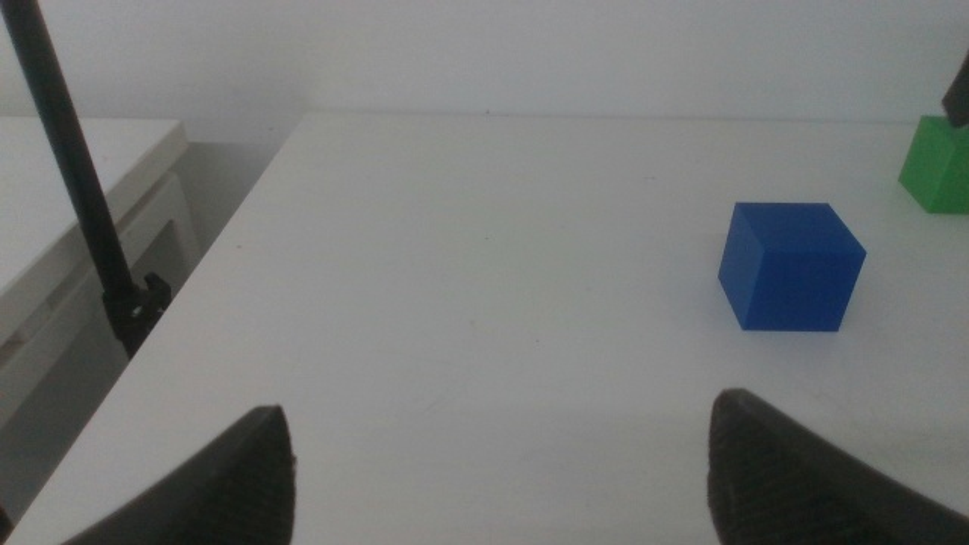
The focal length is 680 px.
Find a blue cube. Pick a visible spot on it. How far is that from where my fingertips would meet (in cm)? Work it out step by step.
Where the fingertips would meet: pixel (513, 440), depth ~ 11.9 cm
Blue cube: pixel (789, 265), depth ~ 33.7 cm
Ahead = object depth - fingertip depth = 33.7 - 11.9 = 21.8 cm
Right of the fingertips ~ 14.2 cm
Down from the fingertips ~ -3.4 cm
Total distance = sqrt(ahead**2 + right**2 + down**2) = sqrt(21.8**2 + 14.2**2 + (-3.4)**2) = 26.2 cm
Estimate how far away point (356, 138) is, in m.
0.583
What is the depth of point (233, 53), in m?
0.607
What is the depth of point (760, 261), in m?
0.338
